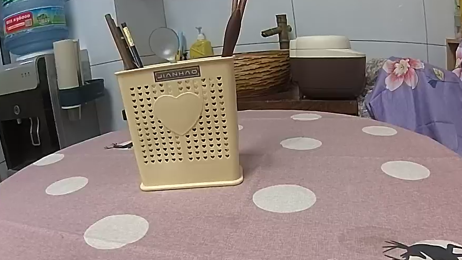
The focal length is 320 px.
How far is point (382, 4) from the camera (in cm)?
102.4
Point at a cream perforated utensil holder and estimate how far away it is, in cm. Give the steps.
Location: (181, 109)
Edge pixels: (173, 63), (189, 187)
Span in the image = √((189 - 173)² + (187 - 63)²) = 125 px
Physical span ≈ 15.4 cm
Depth = focal length · physical span / span in the image = 320 · 15.4 / 125 = 39.4 cm
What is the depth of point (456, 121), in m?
0.667
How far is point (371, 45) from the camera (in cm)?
111.5
